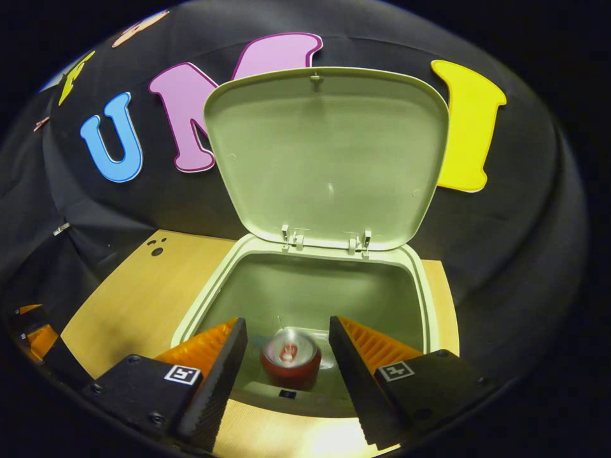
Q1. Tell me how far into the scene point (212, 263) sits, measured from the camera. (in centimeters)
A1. Around 61.0 cm.

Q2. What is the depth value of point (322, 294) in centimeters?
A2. It's about 32.4 cm away.

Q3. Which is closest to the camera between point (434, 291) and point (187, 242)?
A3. Point (434, 291) is the nearer one.

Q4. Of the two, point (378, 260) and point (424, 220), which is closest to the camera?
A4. Point (378, 260) is closer.

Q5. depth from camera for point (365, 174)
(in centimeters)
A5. Estimated at 16.2 cm.

